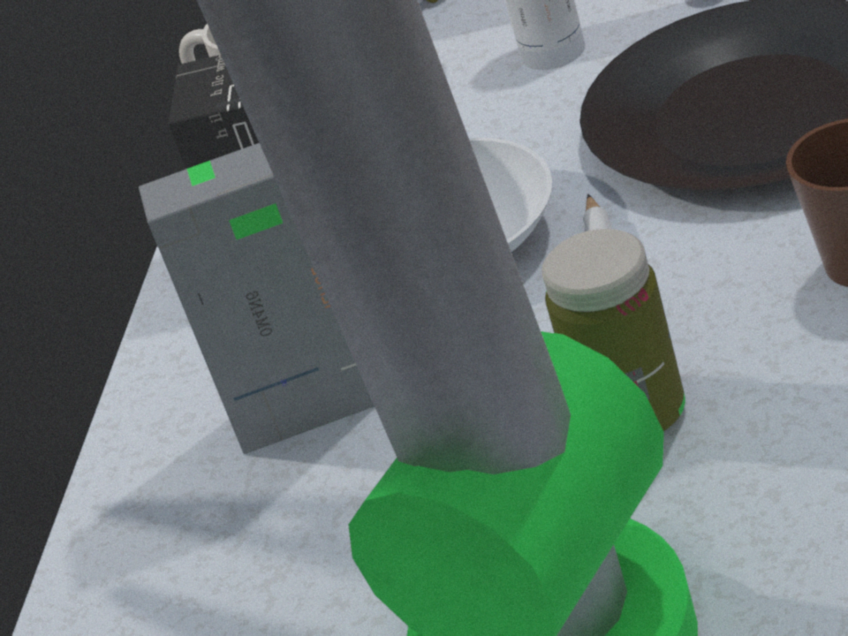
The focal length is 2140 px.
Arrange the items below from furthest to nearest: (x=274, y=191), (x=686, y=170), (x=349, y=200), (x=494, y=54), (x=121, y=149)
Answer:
(x=121, y=149) > (x=494, y=54) > (x=686, y=170) > (x=274, y=191) > (x=349, y=200)

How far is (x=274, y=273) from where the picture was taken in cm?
118.4

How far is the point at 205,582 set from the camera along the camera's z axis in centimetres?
116.8

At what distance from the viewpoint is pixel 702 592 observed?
106.5 centimetres

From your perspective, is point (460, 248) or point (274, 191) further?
point (274, 191)

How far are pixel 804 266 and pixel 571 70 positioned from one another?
0.30 metres

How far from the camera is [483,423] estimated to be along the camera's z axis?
92.2 cm

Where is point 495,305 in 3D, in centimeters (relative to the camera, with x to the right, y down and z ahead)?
(3.0, -0.5, 90.3)

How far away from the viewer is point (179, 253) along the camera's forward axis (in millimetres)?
1162

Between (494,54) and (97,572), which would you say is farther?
(494,54)

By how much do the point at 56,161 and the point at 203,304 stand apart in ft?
7.05

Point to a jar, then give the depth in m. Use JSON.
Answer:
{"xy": [616, 312], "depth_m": 1.108}

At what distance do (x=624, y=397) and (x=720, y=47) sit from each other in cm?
52.2

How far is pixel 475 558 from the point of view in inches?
36.96

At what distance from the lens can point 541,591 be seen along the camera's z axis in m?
0.93

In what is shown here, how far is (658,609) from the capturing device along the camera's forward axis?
1.01 metres

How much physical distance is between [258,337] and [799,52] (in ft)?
1.47

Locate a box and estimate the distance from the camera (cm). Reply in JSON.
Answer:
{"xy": [253, 299], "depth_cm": 118.9}

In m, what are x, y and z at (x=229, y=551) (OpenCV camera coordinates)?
(-0.108, 0.129, 1.183)
